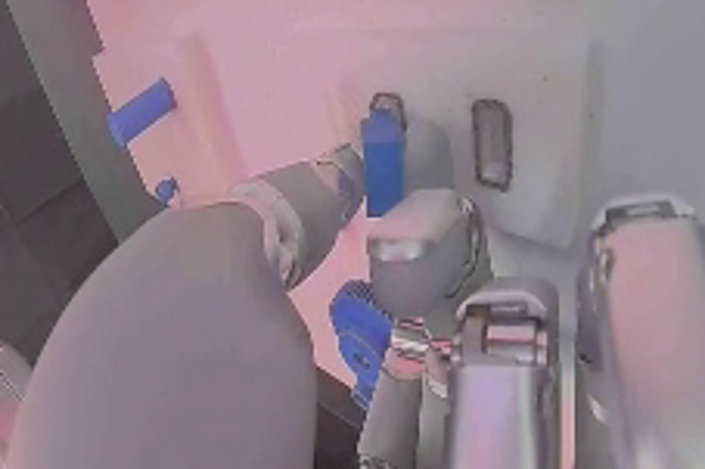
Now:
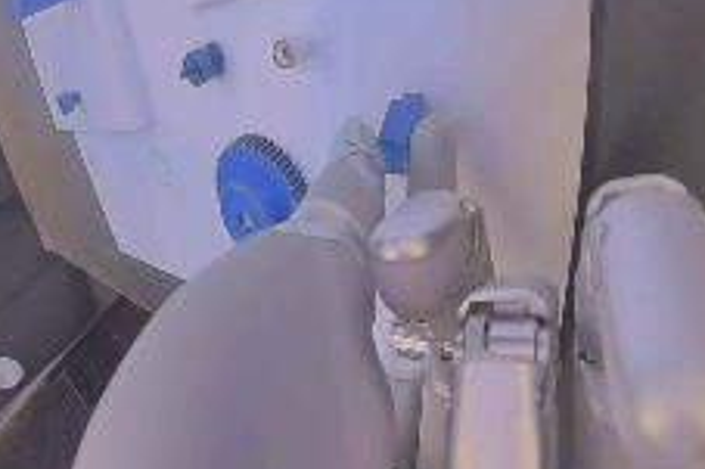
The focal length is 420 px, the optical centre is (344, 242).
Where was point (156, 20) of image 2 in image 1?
[271, 159]
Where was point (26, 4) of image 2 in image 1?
[125, 131]
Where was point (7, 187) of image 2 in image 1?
[73, 172]
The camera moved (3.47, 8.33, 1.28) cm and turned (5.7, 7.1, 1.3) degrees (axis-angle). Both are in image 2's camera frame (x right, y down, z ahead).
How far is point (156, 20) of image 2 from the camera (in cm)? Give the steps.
Same point in image 1: (271, 159)
Lens distortion: too large to triangulate
Depth ≈ 20.0 cm
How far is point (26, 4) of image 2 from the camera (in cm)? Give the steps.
Same point in image 1: (125, 131)
Lens distortion: too large to triangulate
Depth ≈ 18.4 cm
